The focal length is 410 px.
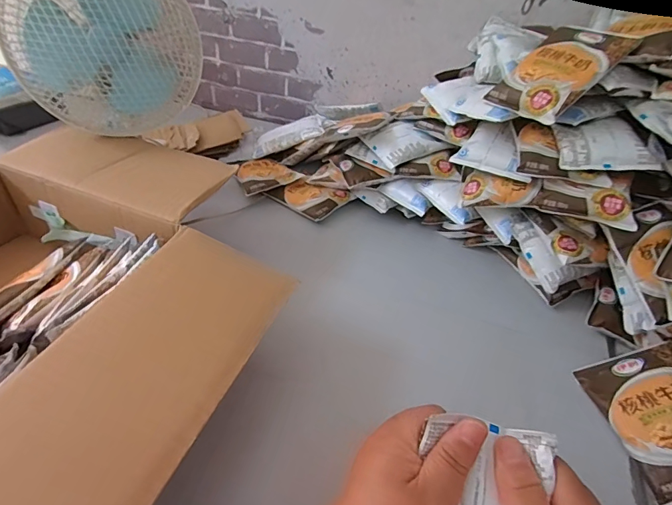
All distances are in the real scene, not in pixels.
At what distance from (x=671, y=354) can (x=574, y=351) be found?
0.085 metres

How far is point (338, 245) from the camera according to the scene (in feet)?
1.969

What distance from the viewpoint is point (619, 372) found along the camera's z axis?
423 mm

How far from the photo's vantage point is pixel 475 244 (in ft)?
1.964

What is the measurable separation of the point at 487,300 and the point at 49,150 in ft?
1.959

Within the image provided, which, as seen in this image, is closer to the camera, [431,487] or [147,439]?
[431,487]

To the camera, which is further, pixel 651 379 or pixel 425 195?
pixel 425 195

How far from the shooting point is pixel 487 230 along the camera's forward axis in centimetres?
57.5

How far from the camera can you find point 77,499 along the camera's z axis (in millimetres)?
247

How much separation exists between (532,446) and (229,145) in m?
0.630

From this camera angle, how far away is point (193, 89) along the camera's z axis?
559mm

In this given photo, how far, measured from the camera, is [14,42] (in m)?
0.479

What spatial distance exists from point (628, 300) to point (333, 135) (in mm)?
429

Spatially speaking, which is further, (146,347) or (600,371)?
(600,371)

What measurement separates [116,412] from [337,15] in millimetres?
721

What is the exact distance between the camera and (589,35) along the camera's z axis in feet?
1.505

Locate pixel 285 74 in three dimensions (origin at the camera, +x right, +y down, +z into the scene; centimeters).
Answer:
(-10.1, -35.9, 83.0)

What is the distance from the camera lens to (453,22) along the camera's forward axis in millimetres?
688

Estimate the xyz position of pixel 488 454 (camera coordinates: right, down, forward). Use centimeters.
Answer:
(9.9, 13.1, 26.8)

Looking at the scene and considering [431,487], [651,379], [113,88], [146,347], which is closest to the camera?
[431,487]

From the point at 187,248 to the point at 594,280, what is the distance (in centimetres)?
49.3

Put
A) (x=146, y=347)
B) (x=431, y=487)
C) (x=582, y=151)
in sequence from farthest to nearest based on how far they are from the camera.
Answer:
1. (x=582, y=151)
2. (x=146, y=347)
3. (x=431, y=487)

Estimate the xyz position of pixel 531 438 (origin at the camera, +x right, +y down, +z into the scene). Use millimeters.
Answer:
(128, 122, 270)
